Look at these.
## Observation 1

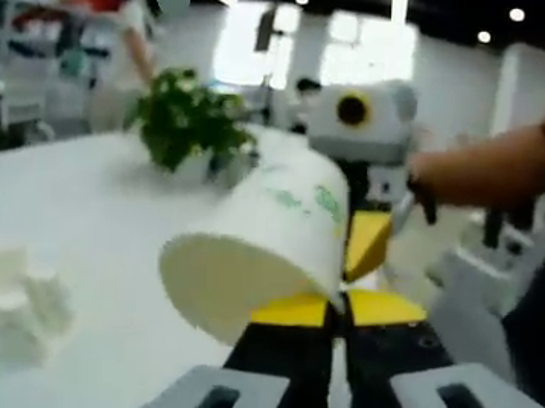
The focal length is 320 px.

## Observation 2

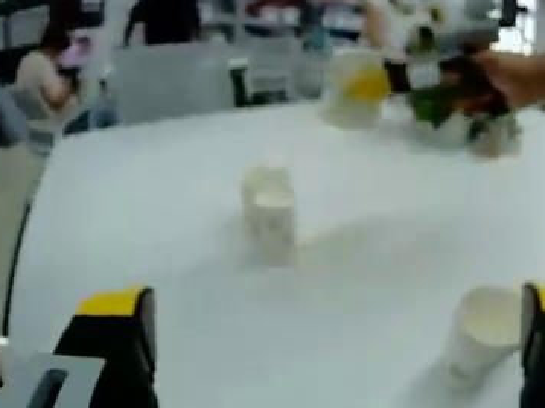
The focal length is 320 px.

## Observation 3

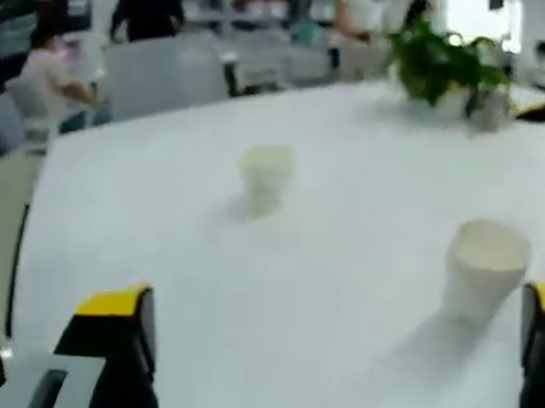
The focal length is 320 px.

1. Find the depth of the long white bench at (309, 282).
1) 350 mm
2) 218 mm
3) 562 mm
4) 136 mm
1
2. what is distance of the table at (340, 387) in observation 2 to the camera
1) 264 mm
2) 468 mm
1
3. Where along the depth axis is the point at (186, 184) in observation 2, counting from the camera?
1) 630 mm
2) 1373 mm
1
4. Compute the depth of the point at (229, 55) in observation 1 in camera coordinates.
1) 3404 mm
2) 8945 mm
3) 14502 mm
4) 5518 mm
4
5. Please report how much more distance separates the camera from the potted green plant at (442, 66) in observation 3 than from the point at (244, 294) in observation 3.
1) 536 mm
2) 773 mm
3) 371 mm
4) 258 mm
3
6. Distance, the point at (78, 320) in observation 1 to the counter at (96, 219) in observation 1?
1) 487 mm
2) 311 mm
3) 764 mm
2
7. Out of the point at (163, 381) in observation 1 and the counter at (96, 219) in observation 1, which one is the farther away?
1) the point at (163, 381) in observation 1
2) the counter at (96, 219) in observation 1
2
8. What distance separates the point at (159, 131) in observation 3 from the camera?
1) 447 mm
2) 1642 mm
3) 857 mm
3
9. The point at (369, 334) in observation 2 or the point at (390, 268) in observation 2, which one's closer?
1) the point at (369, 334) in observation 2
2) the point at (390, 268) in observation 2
1
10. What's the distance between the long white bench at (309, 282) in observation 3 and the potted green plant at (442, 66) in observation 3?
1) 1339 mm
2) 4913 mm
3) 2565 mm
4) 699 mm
4
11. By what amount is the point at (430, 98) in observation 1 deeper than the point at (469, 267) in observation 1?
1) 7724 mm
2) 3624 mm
2
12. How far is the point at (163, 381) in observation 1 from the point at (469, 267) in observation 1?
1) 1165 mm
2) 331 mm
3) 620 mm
1
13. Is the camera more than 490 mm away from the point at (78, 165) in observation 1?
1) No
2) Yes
2
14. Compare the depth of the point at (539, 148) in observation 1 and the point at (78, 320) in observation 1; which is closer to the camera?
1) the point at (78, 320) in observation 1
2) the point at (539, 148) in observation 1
2
